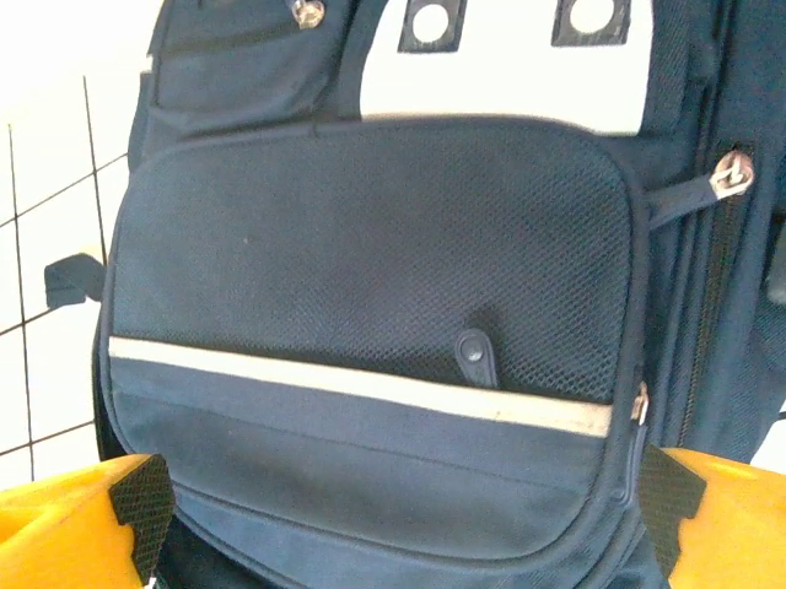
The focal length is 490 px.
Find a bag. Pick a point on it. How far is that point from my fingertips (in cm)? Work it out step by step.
Where the fingertips would meet: pixel (403, 478), depth ≈ 9.3 cm
Bag: pixel (432, 238), depth ≈ 17.5 cm
Forward = object depth − fingertip depth = 17.5 − 9.3 = 8.2 cm
Right of the fingertips ≈ 1.2 cm
Down from the fingertips ≈ -5.6 cm
Total distance = √(forward² + right² + down²) = √(8.2² + 1.2² + (-5.6)²) = 10.0 cm
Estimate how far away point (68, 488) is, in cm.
7.5
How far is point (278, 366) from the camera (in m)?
0.197
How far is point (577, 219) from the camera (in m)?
0.157
